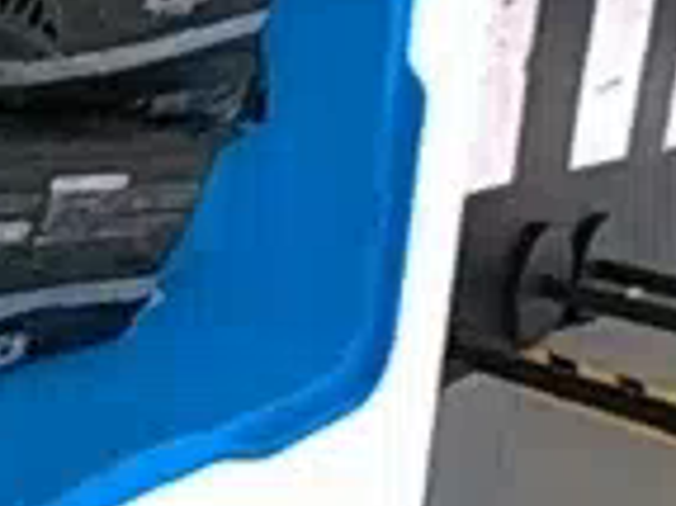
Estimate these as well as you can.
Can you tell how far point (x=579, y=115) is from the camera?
Looks like 2590mm.
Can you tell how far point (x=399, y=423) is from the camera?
Looks like 562mm.
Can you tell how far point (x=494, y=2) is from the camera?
Looks like 2095mm.
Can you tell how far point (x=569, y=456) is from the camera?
Looks like 2554mm.
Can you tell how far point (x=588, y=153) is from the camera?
Looks like 2710mm.
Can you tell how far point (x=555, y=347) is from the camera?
Looks like 2656mm.
